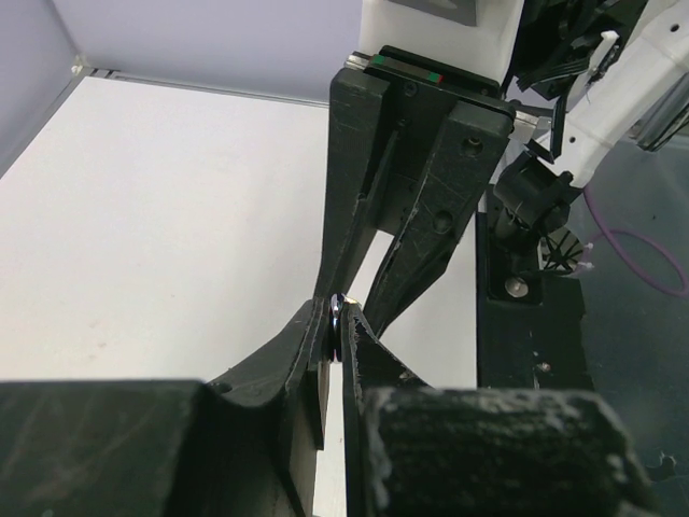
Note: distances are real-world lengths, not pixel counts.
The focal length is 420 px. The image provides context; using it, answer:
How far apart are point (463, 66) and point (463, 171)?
40 mm

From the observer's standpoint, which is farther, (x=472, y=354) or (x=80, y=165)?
(x=80, y=165)

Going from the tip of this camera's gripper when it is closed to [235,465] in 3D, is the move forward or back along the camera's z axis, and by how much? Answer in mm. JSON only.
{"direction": "back", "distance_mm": 102}

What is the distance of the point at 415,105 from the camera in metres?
0.166

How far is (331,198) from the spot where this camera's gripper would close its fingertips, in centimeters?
5.8

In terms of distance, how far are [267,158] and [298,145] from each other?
56mm

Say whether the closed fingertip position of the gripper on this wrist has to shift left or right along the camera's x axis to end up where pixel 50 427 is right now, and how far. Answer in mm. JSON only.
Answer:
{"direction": "left", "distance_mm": 19}

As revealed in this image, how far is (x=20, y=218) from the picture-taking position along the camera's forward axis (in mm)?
572

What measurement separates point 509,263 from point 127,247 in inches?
20.18

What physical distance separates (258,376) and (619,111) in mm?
473

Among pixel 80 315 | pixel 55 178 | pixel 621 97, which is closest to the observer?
pixel 621 97

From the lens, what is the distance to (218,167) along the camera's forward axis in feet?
2.101

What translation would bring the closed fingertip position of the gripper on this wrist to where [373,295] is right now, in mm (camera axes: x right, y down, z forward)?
(16, -1, 46)

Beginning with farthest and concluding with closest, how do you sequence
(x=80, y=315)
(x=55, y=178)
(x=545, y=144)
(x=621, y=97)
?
(x=55, y=178)
(x=80, y=315)
(x=545, y=144)
(x=621, y=97)

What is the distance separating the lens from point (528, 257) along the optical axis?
0.570 metres

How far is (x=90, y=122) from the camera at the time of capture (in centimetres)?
67.8

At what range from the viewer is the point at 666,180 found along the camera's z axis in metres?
0.676

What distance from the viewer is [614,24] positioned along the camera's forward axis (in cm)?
23.2

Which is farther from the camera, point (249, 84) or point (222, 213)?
point (249, 84)

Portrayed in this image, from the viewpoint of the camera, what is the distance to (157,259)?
55.0cm

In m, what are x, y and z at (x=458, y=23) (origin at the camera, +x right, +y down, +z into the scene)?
(0.039, -0.086, 0.150)

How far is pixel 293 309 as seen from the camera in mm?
522

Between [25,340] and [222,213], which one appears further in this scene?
[222,213]

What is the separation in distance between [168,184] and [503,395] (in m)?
0.659

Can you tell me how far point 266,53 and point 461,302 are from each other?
0.534 m

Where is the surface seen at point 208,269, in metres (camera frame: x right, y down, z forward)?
(-0.182, 0.009, 0.546)

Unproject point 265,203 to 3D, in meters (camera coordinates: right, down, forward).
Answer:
(-0.121, -0.086, 0.609)
